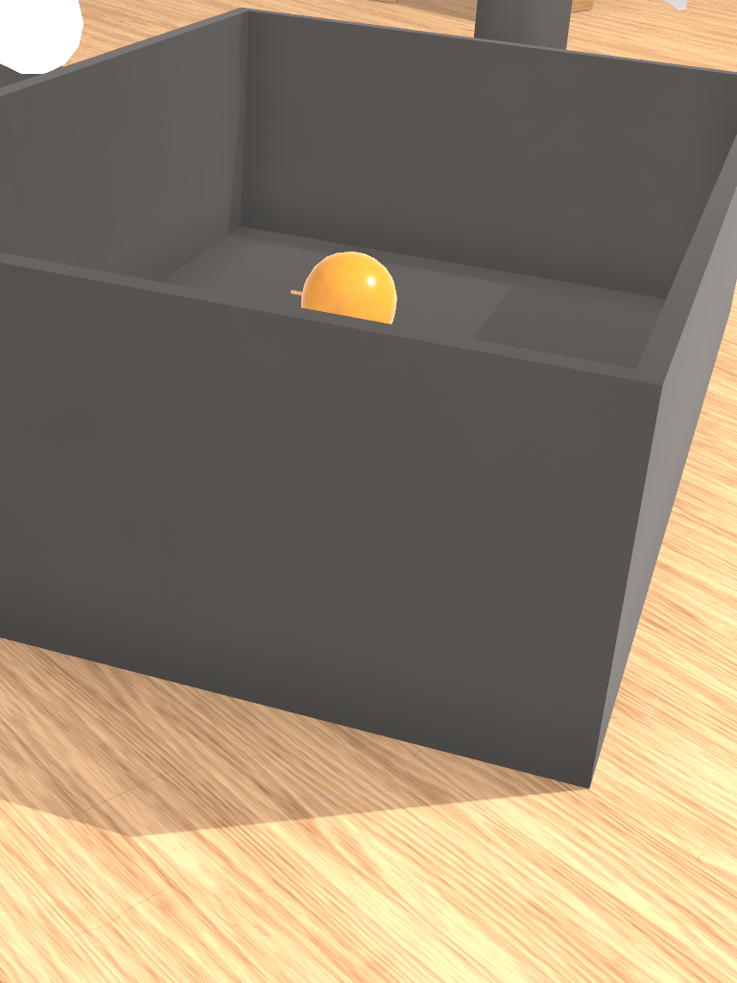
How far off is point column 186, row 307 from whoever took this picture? Roughly 51.9 cm from the viewpoint.
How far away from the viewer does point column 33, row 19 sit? Looks like 102.3 cm.
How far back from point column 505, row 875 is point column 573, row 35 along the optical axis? 159.6 cm farther.
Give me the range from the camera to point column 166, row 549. The depth is 56.8 cm.
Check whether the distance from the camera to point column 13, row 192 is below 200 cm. Yes.
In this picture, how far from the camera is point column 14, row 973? Its depth is about 45.1 cm.
